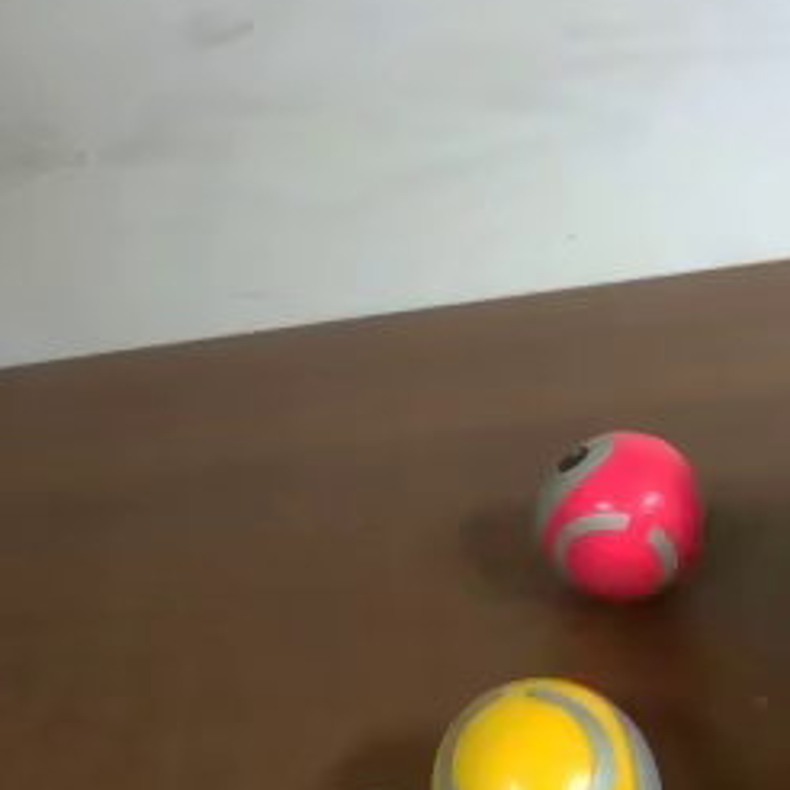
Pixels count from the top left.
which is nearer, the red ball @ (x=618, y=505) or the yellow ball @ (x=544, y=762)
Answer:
The nearer one is the yellow ball.
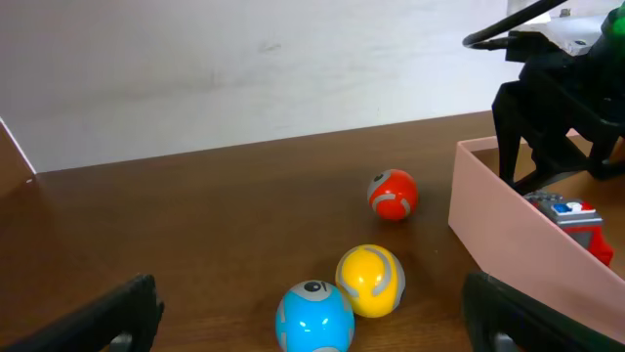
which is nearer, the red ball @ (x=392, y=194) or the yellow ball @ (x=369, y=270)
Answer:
The nearer one is the yellow ball.
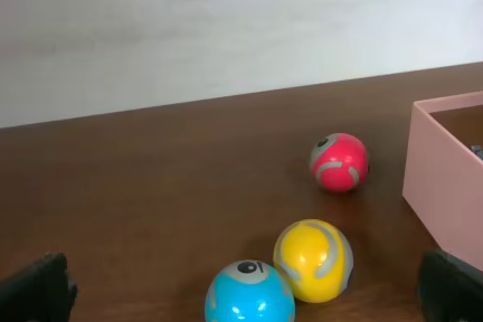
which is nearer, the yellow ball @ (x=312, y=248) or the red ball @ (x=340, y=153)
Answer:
The nearer one is the yellow ball.
